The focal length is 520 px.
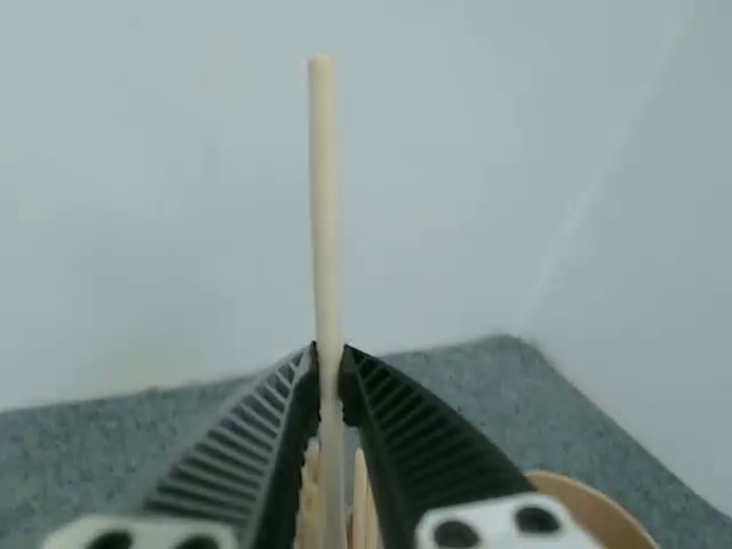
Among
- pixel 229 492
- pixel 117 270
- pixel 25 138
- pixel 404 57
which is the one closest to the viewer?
pixel 229 492

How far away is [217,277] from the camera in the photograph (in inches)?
16.48

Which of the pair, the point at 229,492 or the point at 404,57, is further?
the point at 404,57

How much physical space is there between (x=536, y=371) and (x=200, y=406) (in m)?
0.446

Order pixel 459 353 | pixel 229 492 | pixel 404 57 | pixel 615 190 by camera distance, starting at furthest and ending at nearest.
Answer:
pixel 459 353 → pixel 615 190 → pixel 404 57 → pixel 229 492

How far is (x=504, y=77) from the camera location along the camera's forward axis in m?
0.466

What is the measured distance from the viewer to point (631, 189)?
23.52 inches

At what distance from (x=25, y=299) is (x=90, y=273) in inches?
1.67

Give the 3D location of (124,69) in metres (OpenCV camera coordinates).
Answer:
(-0.141, -0.121, 0.305)

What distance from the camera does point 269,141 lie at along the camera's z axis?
14.90 inches

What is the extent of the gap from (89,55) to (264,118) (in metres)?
0.114

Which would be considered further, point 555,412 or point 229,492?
point 555,412

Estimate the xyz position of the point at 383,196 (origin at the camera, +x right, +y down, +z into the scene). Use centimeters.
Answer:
(1.8, -7.1, 46.8)

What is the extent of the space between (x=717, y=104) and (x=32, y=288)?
2.085ft

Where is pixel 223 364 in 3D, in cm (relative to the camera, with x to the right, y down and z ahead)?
(-12.8, 8.1, 47.1)

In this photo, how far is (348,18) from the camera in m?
0.360

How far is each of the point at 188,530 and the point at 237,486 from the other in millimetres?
12

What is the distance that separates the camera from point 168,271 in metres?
0.392

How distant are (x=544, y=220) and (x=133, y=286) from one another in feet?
1.525

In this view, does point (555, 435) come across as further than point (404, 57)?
Yes

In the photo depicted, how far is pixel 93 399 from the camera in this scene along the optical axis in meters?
0.422

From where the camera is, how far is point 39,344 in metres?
0.369

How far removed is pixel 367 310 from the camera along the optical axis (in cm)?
54.1
